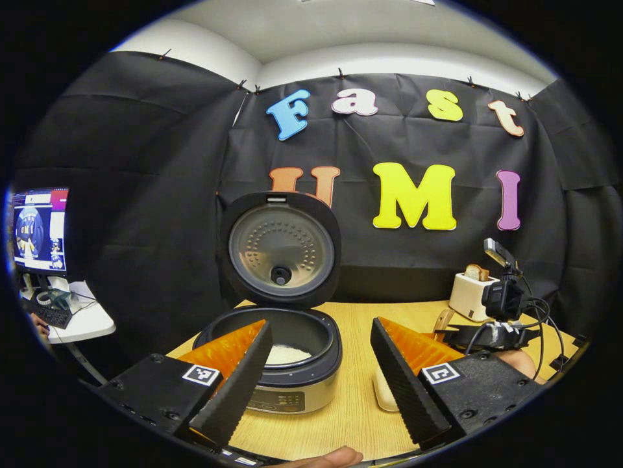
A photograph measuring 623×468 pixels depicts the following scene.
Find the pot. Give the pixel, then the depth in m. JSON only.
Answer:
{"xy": [288, 354], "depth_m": 0.344}

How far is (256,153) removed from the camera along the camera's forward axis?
0.917 m

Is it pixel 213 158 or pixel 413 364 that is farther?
pixel 213 158

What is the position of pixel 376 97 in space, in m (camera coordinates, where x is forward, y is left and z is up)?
(0.736, -0.294, 0.741)

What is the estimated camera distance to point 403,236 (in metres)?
0.735

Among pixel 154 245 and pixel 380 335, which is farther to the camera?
pixel 154 245

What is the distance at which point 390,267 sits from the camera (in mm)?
750

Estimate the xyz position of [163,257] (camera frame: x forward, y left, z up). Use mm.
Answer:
(693, 624, -109)

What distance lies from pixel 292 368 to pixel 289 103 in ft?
3.927

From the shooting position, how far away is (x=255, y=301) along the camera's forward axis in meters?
0.387

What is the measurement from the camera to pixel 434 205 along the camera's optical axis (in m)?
0.684

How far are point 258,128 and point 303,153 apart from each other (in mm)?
338

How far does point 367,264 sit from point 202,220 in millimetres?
759

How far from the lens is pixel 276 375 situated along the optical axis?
0.178m

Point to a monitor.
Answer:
[37, 231]

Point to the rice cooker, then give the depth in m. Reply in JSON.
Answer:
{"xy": [294, 383], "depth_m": 0.163}

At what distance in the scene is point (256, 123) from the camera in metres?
0.927

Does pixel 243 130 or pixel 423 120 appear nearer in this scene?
pixel 423 120

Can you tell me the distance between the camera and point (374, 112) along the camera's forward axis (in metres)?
0.748

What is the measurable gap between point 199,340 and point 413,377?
0.280 metres
